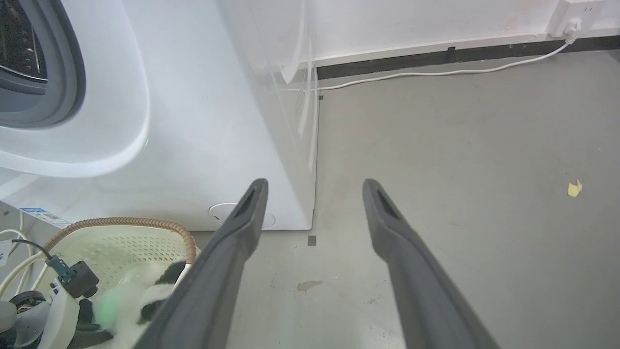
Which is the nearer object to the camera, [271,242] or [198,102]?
[198,102]

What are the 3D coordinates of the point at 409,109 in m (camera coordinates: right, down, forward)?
(0.252, -0.208, 0.610)

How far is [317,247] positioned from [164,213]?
28.6 centimetres

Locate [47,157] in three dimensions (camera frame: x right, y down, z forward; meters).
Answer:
(-0.399, -0.050, 0.343)

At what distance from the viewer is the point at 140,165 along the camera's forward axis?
0.314m

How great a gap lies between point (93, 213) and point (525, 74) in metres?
1.053

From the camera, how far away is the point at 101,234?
39.9cm

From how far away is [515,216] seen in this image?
1.446 feet

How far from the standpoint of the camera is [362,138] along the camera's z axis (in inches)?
23.28

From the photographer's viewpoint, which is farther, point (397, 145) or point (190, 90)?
point (397, 145)

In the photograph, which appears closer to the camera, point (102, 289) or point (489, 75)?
point (102, 289)

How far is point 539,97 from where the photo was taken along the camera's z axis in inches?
22.02

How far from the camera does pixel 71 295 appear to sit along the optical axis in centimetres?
28.6

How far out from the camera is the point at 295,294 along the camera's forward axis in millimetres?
433

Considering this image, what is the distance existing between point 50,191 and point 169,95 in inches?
14.51

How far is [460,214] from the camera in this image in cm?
46.1

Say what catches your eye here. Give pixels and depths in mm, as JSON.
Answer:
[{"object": "door", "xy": [72, 62], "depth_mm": 225}]

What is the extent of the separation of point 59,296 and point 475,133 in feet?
2.557
